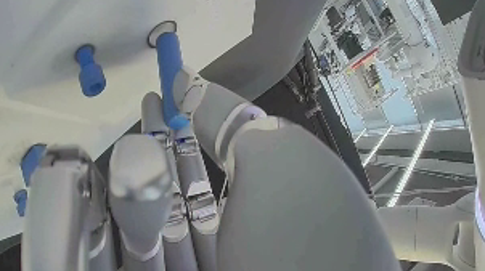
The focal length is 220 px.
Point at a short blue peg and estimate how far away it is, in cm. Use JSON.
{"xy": [90, 68], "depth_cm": 9.0}
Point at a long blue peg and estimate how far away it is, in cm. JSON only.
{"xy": [167, 71], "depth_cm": 12.2}
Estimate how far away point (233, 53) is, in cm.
25.2
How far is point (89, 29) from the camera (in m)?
0.085
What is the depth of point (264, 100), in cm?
68.0
